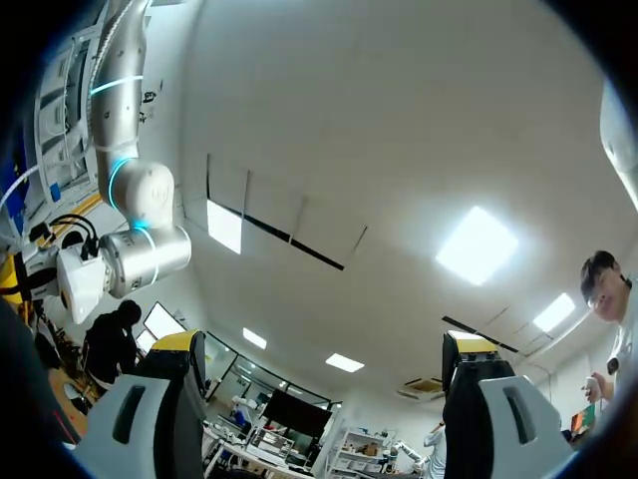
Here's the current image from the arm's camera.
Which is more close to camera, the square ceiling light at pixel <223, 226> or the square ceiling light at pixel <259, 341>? The square ceiling light at pixel <223, 226>
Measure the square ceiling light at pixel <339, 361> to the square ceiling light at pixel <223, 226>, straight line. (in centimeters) 292.9 cm
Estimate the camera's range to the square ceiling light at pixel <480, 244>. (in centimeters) 134.5 cm
